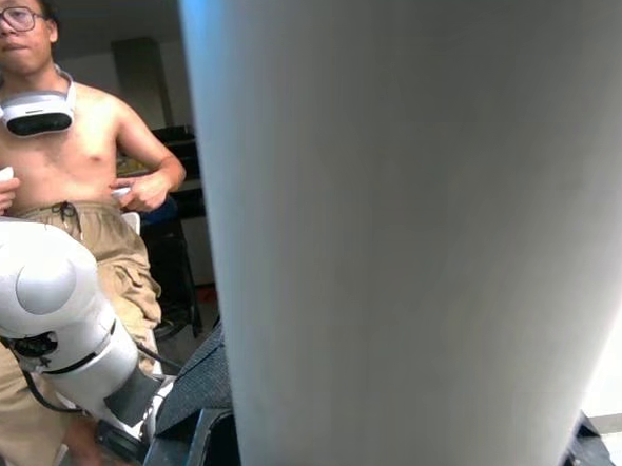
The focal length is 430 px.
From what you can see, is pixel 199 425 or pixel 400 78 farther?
pixel 199 425

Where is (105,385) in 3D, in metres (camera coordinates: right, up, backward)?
(-0.169, -0.126, -0.353)

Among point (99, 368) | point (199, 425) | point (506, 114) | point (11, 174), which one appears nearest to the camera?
point (506, 114)

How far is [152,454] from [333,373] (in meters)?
0.035

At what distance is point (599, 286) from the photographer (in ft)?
0.163

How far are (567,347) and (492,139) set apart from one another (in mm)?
29

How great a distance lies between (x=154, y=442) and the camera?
6.9cm

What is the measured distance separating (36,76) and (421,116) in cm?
118.7

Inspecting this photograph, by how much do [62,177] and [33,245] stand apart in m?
0.816

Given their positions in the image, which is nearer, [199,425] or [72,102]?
[199,425]

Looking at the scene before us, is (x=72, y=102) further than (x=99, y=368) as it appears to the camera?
Yes

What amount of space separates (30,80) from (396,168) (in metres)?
1.190

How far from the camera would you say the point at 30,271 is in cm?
28.4

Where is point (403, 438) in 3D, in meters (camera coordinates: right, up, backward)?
(0.013, -0.029, -0.060)

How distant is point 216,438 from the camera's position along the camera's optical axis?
6.8 centimetres

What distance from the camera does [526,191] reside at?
44mm

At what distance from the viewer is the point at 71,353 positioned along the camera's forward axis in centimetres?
32.4

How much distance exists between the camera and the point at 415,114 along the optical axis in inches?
1.70

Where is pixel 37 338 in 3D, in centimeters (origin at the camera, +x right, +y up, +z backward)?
(-19.8, -7.7, -31.0)

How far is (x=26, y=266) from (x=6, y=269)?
0.43 inches

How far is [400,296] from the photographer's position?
1.94 inches

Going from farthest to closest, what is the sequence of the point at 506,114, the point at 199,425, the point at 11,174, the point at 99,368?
the point at 11,174 > the point at 99,368 > the point at 199,425 > the point at 506,114

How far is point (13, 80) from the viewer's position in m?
0.981
